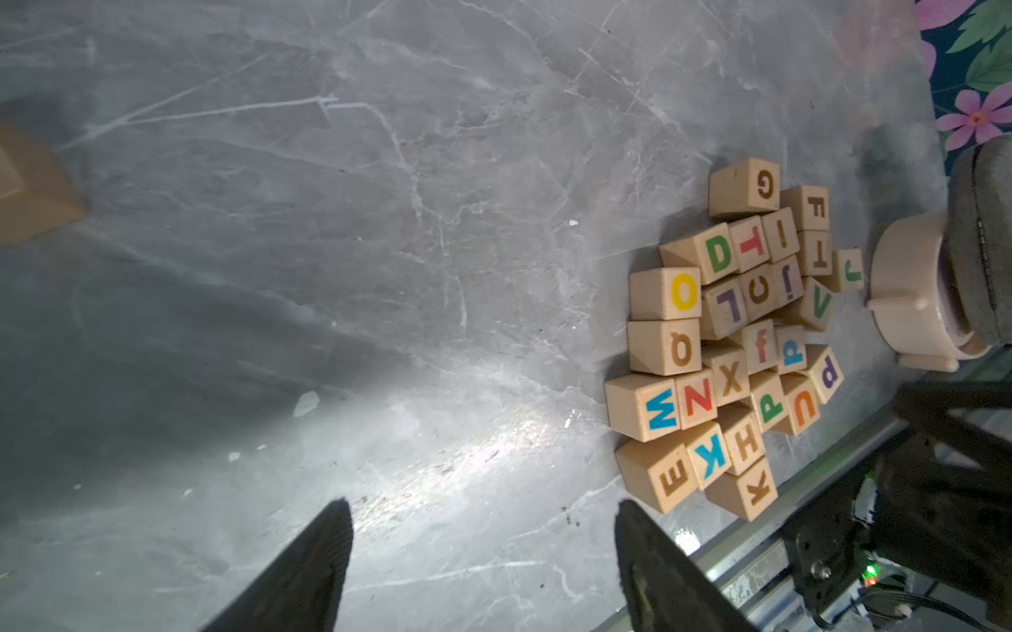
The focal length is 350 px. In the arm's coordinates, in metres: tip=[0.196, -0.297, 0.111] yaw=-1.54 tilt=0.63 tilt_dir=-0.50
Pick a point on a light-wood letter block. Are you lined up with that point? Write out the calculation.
Light-wood letter block: pixel (743, 185)
Spot straight below the gripper: (424, 431)
Error right in the picture ≈ 0.204 m
Error up in the picture ≈ 0.141 m
Picture right, in the arm's axes = (cos(yaw), sin(yaw)) = (cos(-1.54), sin(-1.54)) = (0.031, -1.000)
Picture up, in the arm's axes = (-sin(yaw), cos(yaw)) = (1.000, 0.031)
Move = error right * picture right + error up * picture up = 0.204 * (0.031, -1.000) + 0.141 * (1.000, 0.031) = (0.147, -0.200) m
Target = tip + move = (0.196, -0.297) + (0.147, -0.200) = (0.343, -0.497) m
Distance to move = sqrt(0.147^2 + (-0.200)^2) = 0.248 m
Lined up (within 0.02 m)? 0.248 >= 0.02, so no
